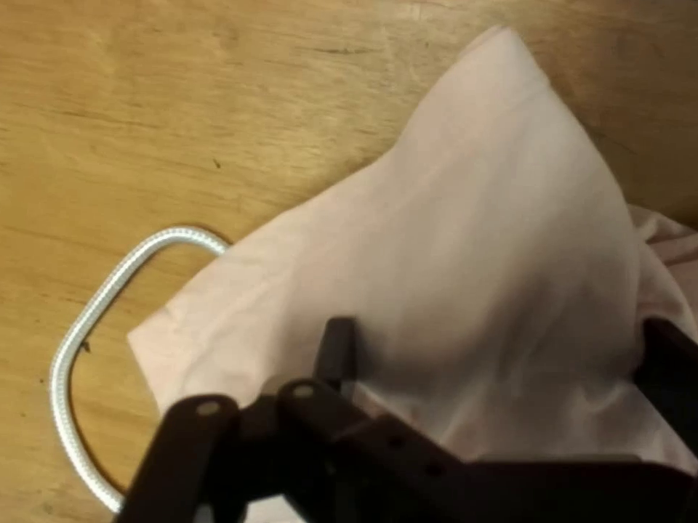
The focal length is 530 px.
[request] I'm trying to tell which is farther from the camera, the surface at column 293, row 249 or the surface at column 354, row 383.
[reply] surface at column 293, row 249
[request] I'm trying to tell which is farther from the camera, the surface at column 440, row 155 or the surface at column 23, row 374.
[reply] surface at column 23, row 374
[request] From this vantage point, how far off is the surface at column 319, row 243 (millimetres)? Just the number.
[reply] 181
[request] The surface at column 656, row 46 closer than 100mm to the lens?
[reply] no
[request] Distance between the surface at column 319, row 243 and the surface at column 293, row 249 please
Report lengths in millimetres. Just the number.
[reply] 10
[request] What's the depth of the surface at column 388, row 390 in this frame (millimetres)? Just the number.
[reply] 162
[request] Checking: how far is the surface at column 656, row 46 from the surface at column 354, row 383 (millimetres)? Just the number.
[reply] 136
